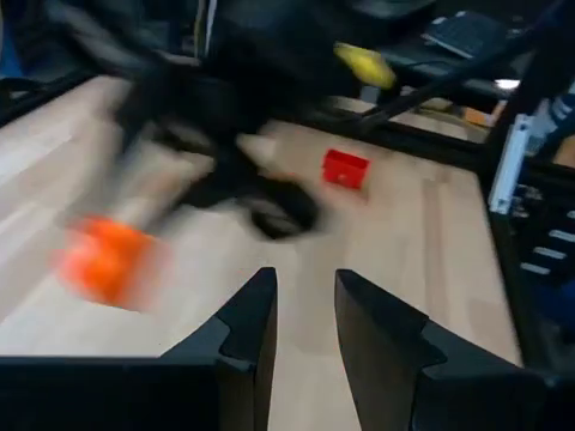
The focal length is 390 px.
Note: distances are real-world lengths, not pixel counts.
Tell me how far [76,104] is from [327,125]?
0.440 m

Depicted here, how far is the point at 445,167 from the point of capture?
700 millimetres

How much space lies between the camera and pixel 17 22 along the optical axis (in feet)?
8.281

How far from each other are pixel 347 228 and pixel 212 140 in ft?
1.115

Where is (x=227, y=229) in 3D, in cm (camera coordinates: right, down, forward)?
(-7.5, 1.7, 47.0)

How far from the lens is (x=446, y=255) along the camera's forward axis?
51.2 cm

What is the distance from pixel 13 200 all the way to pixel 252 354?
49.7 cm

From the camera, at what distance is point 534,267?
2.482 ft

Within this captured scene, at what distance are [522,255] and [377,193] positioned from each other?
0.356m

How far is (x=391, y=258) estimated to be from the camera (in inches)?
19.17

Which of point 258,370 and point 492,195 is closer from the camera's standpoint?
point 258,370

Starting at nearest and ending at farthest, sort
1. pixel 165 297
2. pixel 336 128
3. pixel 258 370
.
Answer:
pixel 258 370 → pixel 165 297 → pixel 336 128

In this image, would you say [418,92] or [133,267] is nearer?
[133,267]

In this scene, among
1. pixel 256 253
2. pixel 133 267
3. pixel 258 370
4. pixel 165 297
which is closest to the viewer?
pixel 258 370

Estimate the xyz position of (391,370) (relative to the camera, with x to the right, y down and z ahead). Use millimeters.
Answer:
(18, 26, 67)

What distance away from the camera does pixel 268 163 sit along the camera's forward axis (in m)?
0.601

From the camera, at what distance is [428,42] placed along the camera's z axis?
105.9 centimetres

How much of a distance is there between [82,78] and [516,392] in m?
0.825

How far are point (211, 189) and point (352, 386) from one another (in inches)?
5.63

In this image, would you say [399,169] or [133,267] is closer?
[133,267]

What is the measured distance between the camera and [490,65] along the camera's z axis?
0.581 m

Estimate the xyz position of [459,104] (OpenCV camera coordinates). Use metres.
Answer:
(0.406, -0.263, 0.952)

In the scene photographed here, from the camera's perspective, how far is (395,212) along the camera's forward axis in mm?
564
